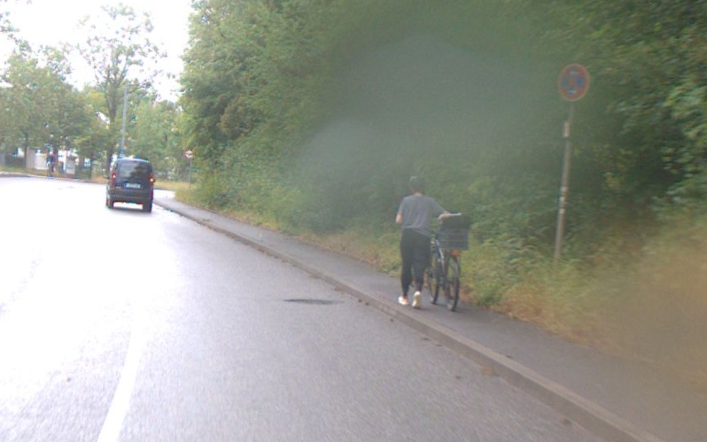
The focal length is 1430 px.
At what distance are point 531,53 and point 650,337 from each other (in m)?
7.15

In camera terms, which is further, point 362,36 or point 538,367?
point 362,36

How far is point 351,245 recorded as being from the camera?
29863 millimetres

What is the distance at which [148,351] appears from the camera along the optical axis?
13427mm

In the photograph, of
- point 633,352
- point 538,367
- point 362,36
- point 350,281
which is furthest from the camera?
point 362,36

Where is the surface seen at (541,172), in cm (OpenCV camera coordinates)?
(250, -62, 1920)

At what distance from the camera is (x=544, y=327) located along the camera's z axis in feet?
50.2

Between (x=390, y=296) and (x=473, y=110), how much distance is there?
2.65 meters

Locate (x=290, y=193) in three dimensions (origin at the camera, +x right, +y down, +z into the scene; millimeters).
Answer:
(-1891, -766, 42200)

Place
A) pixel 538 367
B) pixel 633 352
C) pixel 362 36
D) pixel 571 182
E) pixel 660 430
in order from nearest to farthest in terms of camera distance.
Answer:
pixel 660 430
pixel 538 367
pixel 633 352
pixel 571 182
pixel 362 36

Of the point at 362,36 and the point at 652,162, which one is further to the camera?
the point at 362,36

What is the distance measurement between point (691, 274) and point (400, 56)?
58.4 ft

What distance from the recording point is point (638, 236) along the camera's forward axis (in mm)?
17356

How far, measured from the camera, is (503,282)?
60.7 feet

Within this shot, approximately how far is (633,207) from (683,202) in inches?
39.3

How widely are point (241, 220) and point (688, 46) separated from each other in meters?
29.8

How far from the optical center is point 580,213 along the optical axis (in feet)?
62.5

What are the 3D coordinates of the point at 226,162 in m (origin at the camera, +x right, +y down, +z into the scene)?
(-5.06, -2.22, 56.67)

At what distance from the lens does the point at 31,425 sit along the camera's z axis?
9183 millimetres

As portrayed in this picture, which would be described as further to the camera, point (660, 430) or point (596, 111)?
point (596, 111)

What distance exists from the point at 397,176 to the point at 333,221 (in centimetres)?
827

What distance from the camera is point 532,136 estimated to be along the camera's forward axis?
1893cm

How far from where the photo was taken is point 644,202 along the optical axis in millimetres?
18128
